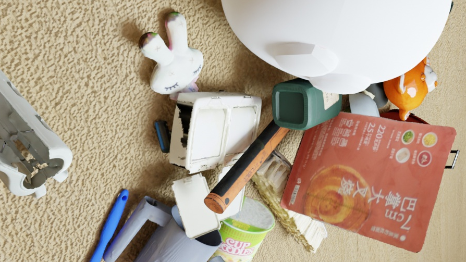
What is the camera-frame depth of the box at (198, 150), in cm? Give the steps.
Edges: (219, 91), (195, 237)
Physical size across the line of sight ≈ 19.8 cm
Size in pixels = √((219 - 195)² + (237 - 91)²) = 148 px
Focal length ≈ 480 px
Depth = focal length × physical size / size in pixels = 480 × 19.8 / 148 = 64.2 cm
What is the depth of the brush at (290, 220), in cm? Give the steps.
Edges: (264, 162), (319, 247)
Physical size across the line of sight ≈ 17.0 cm
Size in pixels = √((319 - 264)² + (247 - 162)²) = 101 px
Depth = focal length × physical size / size in pixels = 480 × 17.0 / 101 = 80.8 cm
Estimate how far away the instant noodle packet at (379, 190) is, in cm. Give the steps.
Edges: (299, 147), (438, 192)
Physical size across the line of sight ≈ 20.0 cm
Size in pixels = √((438 - 299)² + (192 - 147)²) = 146 px
Depth = focal length × physical size / size in pixels = 480 × 20.0 / 146 = 65.8 cm
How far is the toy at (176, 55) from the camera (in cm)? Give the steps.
Edges: (167, 14), (197, 91)
Physical size across the line of sight ≈ 10.0 cm
Size in pixels = √((197 - 167)² + (91 - 14)²) = 83 px
Depth = focal length × physical size / size in pixels = 480 × 10.0 / 83 = 57.8 cm
